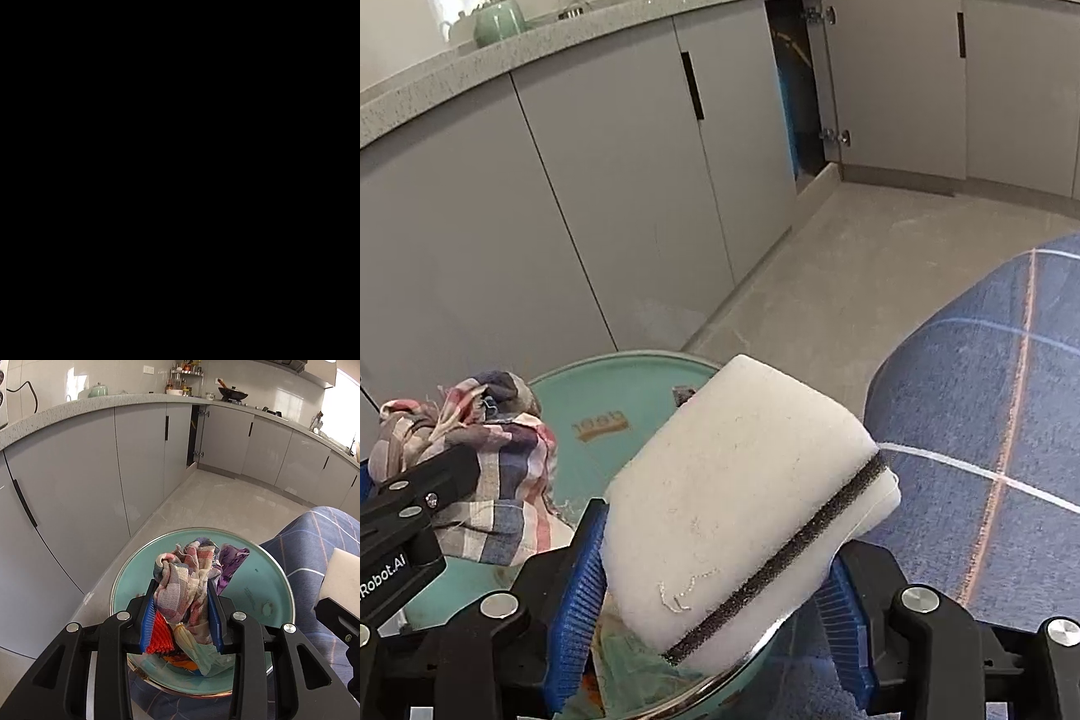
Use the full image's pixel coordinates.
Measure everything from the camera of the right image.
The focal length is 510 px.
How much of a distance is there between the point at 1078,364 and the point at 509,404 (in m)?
0.27

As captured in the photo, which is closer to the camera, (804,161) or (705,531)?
(705,531)

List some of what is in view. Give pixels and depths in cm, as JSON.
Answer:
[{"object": "white sponge", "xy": [750, 500], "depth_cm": 9.3}]

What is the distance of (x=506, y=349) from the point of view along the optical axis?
0.72 metres

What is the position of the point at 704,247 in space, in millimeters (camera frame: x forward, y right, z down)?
(1112, -34, -250)

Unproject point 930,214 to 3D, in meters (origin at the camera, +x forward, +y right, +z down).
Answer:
(1.533, 0.693, -0.481)

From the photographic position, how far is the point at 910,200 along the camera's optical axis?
1.62 meters

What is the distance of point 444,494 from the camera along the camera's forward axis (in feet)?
0.50

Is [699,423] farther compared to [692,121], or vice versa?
[692,121]

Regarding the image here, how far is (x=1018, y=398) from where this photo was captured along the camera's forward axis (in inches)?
8.06

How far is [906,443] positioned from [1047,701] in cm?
15.9

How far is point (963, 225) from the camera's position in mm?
1462

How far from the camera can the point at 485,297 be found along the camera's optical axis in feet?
2.17

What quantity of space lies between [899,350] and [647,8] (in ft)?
2.59

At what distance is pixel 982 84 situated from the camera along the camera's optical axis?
50.10 inches

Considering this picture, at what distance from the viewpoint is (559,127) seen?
2.256 ft

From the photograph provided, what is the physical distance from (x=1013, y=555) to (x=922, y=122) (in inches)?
66.14

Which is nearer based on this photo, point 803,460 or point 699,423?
point 803,460
